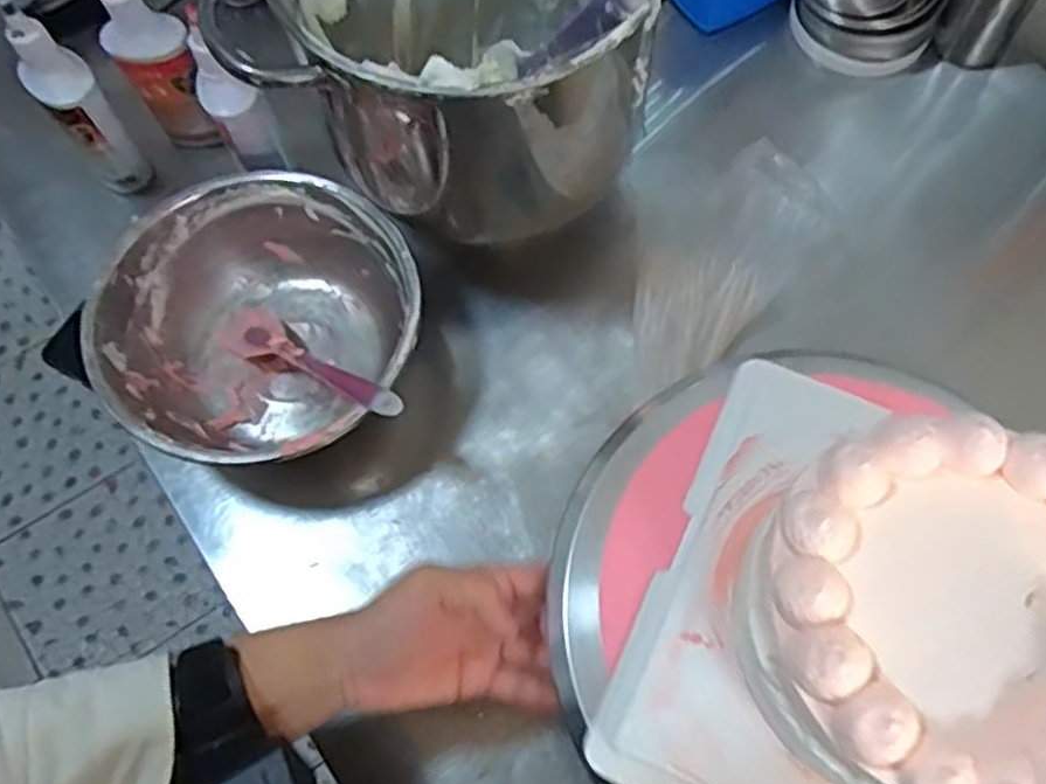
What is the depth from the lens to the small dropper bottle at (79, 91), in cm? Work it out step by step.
Edges: (5, 15), (151, 186)
Actual span across the line of sight ≈ 16.4 cm
Span in the image = √((151 - 5)² + (186 - 15)²) = 225 px
Focal length ≈ 820 px
Depth = focal length · actual span / span in the image = 820 · 16.4 / 225 = 59.8 cm
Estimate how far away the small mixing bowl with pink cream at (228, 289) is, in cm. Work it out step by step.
Edges: (79, 322), (421, 322)
Actual span across the line of sight ≈ 23.5 cm
Span in the image = 421 - 79 = 342 px
Depth = focal length · actual span / span in the image = 820 · 23.5 / 342 = 56.3 cm
